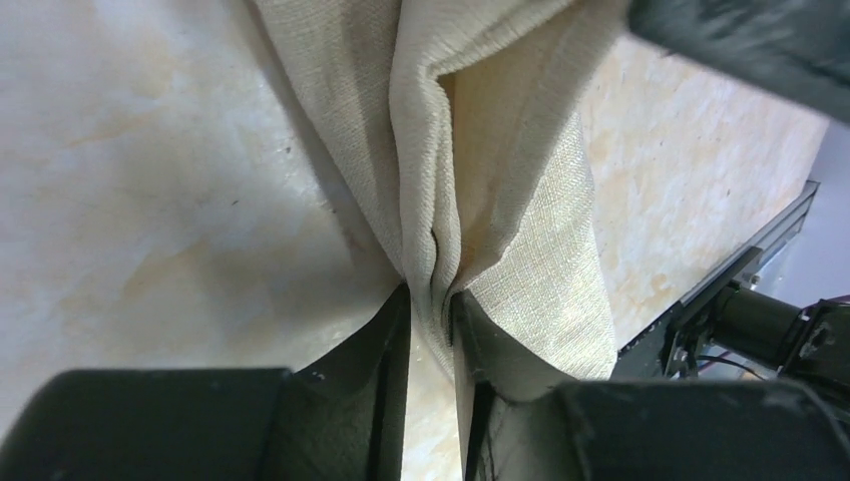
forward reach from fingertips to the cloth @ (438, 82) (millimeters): 24
